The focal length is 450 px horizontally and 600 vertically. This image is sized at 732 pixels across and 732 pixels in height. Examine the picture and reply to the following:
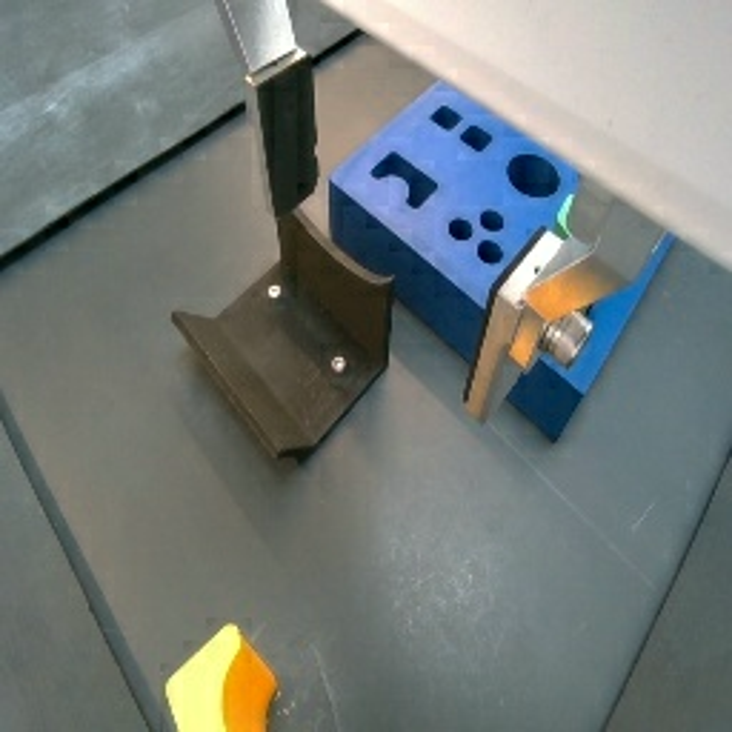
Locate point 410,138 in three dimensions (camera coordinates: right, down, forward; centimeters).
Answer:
(4.6, -14.8, 38.6)

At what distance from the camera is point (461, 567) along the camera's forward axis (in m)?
0.28

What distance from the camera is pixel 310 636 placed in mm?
263

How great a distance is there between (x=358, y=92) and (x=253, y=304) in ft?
0.84

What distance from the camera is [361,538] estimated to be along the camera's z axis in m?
0.29

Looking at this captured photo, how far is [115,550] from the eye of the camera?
284mm

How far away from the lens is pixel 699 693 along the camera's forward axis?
0.734 ft

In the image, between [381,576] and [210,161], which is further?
[210,161]

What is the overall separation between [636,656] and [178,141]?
19.49 inches

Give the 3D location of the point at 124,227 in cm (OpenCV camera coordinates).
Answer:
(-21.7, -9.7, 41.2)

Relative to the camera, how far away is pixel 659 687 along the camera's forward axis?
0.23 metres

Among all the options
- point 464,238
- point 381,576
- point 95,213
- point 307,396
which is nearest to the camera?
point 381,576

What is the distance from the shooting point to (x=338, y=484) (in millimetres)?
304

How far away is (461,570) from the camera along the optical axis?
0.917ft

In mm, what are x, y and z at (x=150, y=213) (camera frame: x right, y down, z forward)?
(-197, -109, 421)

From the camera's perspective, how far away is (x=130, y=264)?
392 millimetres

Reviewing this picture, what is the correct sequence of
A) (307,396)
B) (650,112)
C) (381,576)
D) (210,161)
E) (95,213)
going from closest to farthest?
(650,112)
(381,576)
(307,396)
(95,213)
(210,161)

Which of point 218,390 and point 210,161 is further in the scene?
point 210,161

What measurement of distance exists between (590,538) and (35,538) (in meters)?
0.35

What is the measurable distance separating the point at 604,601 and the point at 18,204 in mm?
511

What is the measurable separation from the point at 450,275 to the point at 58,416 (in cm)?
29.7

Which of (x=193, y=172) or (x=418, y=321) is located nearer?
(x=418, y=321)

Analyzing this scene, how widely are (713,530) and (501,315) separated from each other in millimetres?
264
